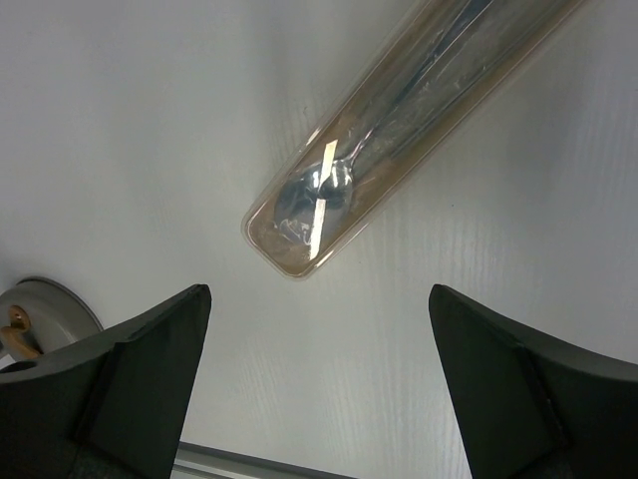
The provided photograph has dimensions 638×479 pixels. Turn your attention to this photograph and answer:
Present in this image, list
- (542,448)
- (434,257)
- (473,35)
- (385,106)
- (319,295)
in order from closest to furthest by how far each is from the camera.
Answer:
1. (542,448)
2. (473,35)
3. (385,106)
4. (434,257)
5. (319,295)

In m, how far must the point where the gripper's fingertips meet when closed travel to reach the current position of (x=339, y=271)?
0.092

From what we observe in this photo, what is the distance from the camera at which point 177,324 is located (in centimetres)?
11.8

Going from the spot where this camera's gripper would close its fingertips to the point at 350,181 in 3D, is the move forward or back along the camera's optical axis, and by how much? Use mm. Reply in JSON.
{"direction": "forward", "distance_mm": 50}

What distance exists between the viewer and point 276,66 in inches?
7.94

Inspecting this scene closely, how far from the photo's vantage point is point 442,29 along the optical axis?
16.4 cm

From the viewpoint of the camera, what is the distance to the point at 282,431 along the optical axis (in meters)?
0.318

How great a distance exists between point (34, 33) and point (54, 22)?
19 millimetres

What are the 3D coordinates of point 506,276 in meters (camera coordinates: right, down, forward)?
(0.099, 0.018, 0.209)

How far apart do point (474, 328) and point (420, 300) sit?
4.95 inches

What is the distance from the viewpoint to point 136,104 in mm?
237

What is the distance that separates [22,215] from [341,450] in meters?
0.316

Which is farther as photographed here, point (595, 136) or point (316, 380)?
point (316, 380)

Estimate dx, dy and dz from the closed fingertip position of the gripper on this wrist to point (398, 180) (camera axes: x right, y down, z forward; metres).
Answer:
(0.039, -0.051, 0.042)

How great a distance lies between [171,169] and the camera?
0.812 feet

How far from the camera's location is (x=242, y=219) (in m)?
0.246

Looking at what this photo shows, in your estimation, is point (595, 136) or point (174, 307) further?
point (595, 136)

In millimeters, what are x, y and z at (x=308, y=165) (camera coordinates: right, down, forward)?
(-7, -40, 200)

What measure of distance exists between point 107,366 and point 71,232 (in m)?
0.269

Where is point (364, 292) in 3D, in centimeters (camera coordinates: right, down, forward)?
(2.5, 3.0, 24.0)

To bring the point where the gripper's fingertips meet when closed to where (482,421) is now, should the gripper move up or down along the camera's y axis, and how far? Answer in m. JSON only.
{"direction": "down", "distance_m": 0.027}

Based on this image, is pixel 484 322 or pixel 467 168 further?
pixel 467 168

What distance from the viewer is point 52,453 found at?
0.212ft

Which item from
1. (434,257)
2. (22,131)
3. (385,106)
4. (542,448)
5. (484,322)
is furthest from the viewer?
(22,131)

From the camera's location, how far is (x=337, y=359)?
0.269 metres

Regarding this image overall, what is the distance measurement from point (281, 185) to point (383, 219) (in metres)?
0.059

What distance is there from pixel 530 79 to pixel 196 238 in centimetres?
21.1
